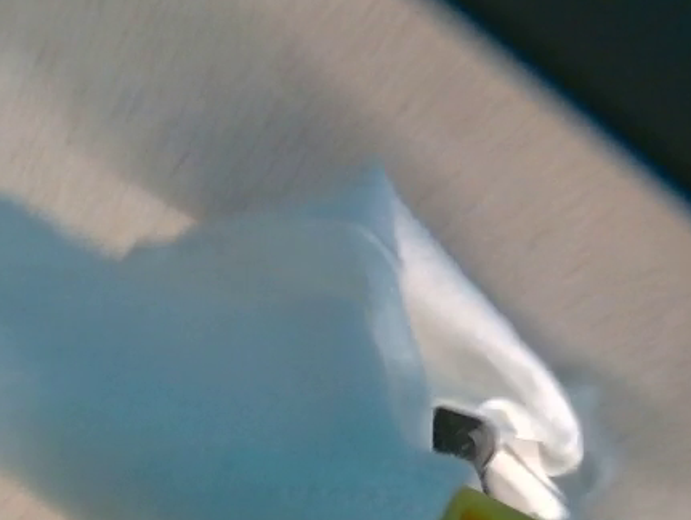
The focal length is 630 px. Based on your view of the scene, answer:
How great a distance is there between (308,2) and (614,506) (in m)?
0.405

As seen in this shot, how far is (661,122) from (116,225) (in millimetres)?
413

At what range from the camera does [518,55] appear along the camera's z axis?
48.5cm

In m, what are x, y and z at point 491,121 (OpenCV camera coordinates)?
(0.108, -0.102, 0.457)

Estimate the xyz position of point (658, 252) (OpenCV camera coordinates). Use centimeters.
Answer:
(26.7, -0.7, 50.9)

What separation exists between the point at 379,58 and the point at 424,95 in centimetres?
3.9

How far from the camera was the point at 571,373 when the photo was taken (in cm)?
43.4

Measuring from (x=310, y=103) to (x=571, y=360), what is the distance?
25.4 cm

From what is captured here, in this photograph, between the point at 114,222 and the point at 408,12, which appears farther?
the point at 408,12

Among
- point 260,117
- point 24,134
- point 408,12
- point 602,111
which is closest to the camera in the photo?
point 24,134

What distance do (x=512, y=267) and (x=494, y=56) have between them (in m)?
0.165

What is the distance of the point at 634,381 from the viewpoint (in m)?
0.461

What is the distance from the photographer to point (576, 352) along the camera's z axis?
44.0cm

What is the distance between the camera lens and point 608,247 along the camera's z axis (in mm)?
482

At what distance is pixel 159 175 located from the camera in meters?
0.341

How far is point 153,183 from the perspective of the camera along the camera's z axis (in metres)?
0.339

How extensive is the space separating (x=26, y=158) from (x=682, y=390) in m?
0.485

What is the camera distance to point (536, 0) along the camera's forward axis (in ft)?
1.438

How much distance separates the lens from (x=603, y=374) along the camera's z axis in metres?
0.447

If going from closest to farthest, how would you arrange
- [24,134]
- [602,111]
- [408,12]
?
[24,134]
[408,12]
[602,111]

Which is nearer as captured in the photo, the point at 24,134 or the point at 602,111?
the point at 24,134

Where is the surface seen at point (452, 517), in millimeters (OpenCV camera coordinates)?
(14, 33, 76)

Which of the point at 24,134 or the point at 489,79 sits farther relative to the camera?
the point at 489,79
